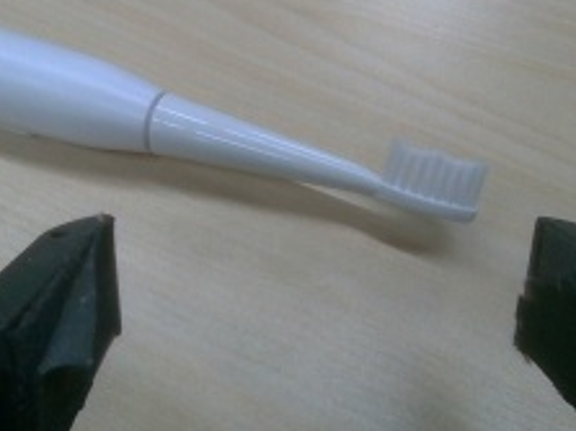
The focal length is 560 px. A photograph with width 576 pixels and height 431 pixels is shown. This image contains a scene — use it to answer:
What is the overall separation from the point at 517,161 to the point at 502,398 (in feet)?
0.219

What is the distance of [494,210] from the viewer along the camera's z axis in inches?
6.00

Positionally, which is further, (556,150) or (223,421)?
(556,150)

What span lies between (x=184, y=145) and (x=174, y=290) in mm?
38

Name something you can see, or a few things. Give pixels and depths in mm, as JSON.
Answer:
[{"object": "table", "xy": [559, 42], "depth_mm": 183}]

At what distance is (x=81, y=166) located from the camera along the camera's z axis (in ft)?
0.507

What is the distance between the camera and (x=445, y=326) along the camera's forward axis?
0.448 feet

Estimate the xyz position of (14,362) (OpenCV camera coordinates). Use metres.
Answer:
(-0.031, 0.016, 0.061)

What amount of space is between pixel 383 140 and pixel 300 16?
55mm

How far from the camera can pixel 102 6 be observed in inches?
7.27

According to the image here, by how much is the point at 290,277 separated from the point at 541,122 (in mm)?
89

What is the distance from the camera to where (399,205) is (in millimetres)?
140

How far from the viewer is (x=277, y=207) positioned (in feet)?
0.493

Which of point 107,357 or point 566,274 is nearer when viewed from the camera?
point 566,274

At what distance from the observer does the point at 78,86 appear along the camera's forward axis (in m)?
0.144

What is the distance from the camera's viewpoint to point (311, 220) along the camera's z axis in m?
0.149

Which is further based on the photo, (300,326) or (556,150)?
(556,150)

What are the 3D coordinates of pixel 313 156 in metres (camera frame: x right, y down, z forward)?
(0.006, -0.015, 0.142)
